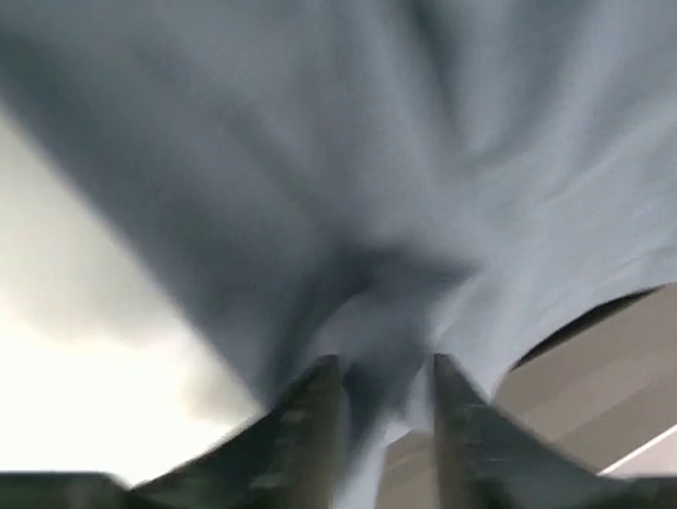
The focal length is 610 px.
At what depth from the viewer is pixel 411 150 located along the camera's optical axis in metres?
0.151

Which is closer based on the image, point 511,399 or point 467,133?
point 467,133

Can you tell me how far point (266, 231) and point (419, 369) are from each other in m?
0.062

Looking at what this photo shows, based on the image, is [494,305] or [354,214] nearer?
[354,214]

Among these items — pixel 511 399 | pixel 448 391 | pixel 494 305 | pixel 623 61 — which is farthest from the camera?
pixel 511 399

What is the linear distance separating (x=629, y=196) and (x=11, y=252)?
17.7 centimetres

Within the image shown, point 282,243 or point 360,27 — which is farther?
point 282,243

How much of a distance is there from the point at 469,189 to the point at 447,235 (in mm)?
14

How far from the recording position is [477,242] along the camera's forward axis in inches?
6.92

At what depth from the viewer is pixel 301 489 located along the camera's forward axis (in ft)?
0.263

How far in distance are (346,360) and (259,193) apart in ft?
0.175

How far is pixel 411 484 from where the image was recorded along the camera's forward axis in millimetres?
248

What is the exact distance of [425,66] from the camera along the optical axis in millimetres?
144

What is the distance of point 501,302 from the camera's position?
195 mm

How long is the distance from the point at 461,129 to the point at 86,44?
8.7 cm

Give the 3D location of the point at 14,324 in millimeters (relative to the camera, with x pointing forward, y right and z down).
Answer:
(147, -75, 16)

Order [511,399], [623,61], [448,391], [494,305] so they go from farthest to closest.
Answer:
1. [511,399]
2. [494,305]
3. [623,61]
4. [448,391]

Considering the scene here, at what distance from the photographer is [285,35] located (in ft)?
0.417

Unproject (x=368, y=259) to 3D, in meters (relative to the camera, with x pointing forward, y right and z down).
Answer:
(0.166, 0.008, 0.001)

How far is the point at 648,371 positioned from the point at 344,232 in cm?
20.1

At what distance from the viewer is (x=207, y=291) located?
0.156 m

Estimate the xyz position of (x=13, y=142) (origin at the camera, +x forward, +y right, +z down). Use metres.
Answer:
(0.123, -0.062, -0.021)

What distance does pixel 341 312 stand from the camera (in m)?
0.171
